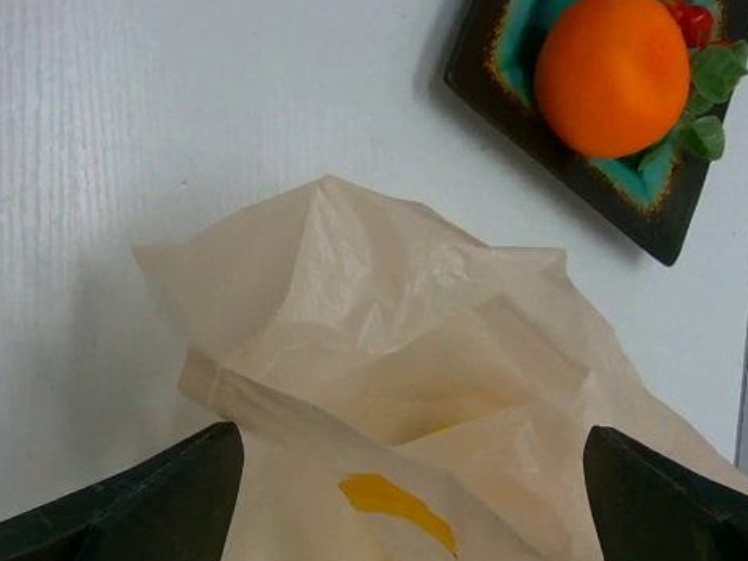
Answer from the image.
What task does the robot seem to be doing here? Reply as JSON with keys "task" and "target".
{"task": "reaching toward or handling a crumpled bag", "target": "thin beige bag with something yellow showing"}

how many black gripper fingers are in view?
There are two black gripper fingers in view.

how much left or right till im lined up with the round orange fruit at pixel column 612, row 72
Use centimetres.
9.0 centimeters right

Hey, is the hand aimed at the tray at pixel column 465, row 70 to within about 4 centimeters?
Yes

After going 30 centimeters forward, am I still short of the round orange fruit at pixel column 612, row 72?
No

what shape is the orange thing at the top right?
round, like a ball

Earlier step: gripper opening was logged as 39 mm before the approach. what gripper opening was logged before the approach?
39 mm

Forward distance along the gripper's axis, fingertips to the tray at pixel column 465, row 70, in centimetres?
18.5 centimeters

